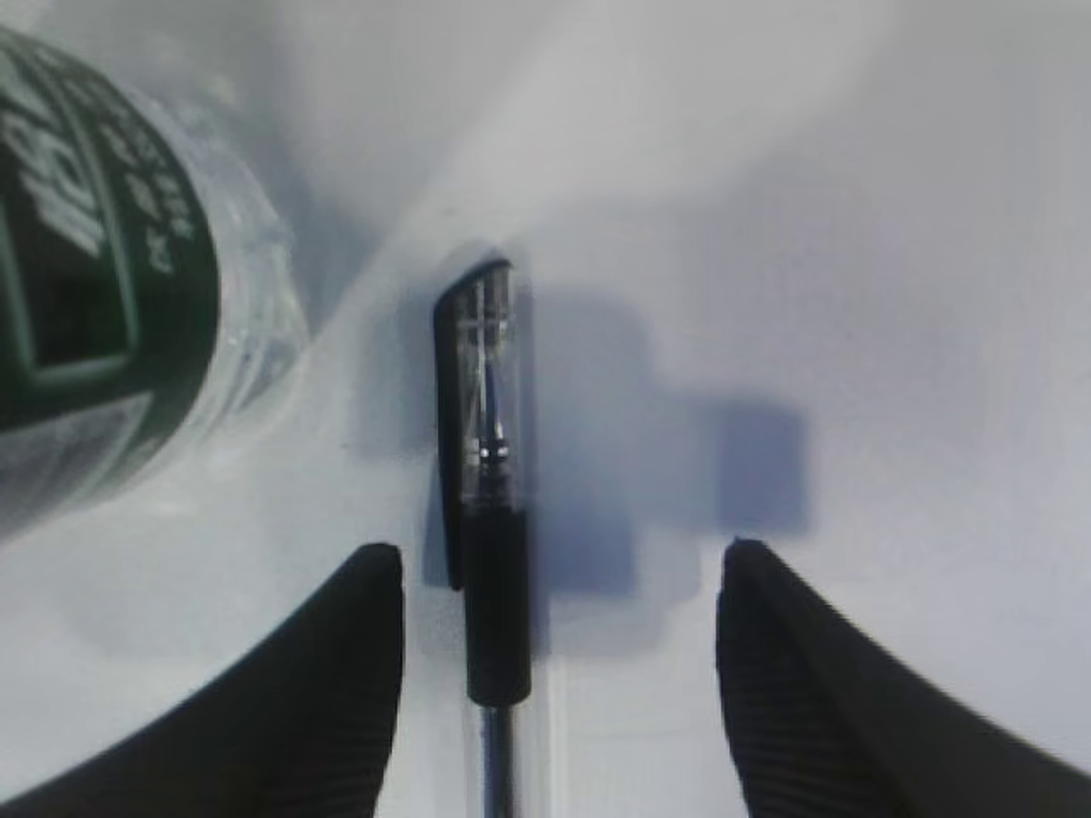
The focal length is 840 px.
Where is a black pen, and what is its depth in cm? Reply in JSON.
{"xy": [474, 314], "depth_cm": 12.3}
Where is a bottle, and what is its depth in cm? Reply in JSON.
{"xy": [154, 316], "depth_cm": 7.3}
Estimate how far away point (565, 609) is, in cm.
13.3
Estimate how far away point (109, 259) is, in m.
0.066
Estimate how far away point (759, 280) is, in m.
0.125
